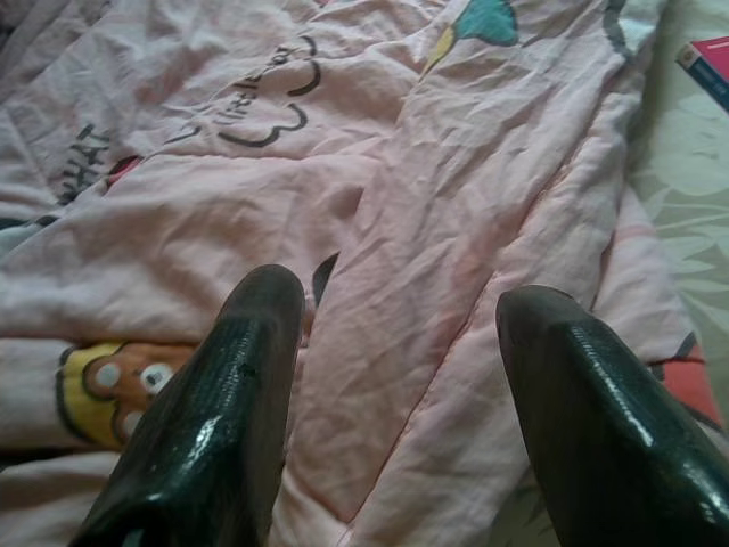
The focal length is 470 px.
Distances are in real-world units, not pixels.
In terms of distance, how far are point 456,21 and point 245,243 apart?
0.18 metres

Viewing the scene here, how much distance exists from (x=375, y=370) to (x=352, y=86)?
0.616ft

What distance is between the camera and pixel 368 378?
18.5cm

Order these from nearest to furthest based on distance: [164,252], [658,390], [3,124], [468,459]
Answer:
[658,390] → [468,459] → [164,252] → [3,124]

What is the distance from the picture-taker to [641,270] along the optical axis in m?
0.21

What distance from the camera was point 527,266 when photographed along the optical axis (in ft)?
0.63

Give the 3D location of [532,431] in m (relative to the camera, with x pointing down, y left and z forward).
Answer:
(0.031, -0.031, 0.086)

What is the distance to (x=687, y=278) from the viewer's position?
0.773 feet

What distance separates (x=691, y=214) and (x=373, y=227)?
18.4 centimetres

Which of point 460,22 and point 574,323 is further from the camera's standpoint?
point 460,22

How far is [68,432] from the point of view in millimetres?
184

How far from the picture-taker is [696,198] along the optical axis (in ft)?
0.85

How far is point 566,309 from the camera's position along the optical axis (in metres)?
0.08

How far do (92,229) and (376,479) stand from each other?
178 mm

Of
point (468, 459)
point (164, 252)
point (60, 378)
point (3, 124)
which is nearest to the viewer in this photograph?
point (468, 459)

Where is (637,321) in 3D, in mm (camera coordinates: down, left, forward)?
(22, -114, 191)

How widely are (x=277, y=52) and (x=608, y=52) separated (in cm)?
21.8

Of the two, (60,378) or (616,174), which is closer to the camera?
(60,378)

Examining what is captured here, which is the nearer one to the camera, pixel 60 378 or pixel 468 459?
pixel 468 459

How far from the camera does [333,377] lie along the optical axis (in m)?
0.19

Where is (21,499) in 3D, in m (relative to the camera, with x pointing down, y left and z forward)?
(0.092, 0.137, 0.181)

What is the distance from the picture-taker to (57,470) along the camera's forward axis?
0.18 metres

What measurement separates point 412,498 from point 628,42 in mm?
267
